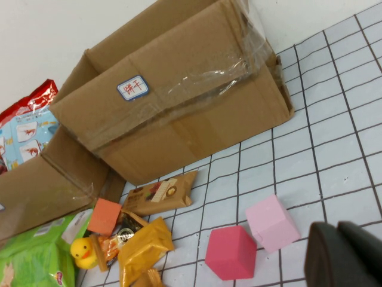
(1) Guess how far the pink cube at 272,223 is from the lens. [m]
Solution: approximately 0.342 m
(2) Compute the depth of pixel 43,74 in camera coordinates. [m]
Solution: approximately 0.685 m
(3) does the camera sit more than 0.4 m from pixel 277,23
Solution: yes
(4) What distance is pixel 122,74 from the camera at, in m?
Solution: approximately 0.440 m
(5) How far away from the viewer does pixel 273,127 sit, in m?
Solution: approximately 0.492 m
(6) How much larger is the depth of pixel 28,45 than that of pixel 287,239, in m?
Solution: approximately 0.297 m
